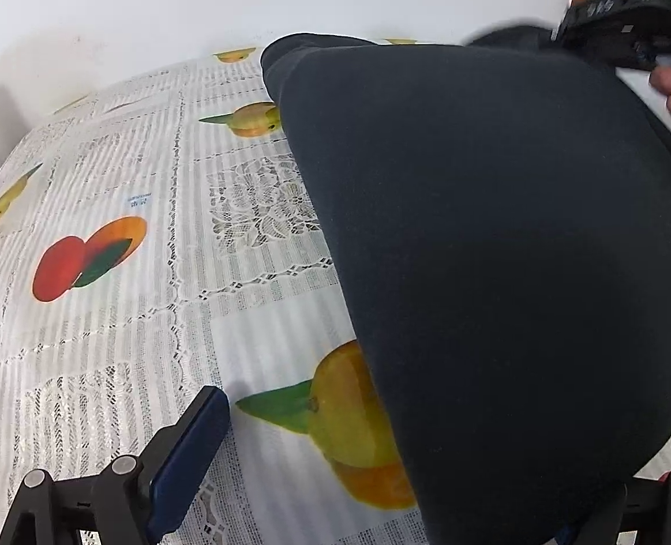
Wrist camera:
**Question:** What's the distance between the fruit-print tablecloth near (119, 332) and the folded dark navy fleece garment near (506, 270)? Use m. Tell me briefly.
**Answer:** Close to 0.155 metres.

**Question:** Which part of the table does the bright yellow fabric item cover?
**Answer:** The fabric item is dark, not bright yellow.

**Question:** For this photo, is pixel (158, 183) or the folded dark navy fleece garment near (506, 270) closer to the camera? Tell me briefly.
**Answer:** Closer: the folded dark navy fleece garment near (506, 270)

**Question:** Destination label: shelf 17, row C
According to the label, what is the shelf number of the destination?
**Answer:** Shelf 17.

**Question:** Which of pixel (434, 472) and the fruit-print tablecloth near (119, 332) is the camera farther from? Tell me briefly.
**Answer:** The fruit-print tablecloth near (119, 332), by depth.

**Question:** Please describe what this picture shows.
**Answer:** A dark piece of fabric extends over a white, lace-patterned tablecloth printed with fruit, with parts of black grippers visible at the edges.

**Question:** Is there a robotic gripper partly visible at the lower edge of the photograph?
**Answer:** Yes, there is.

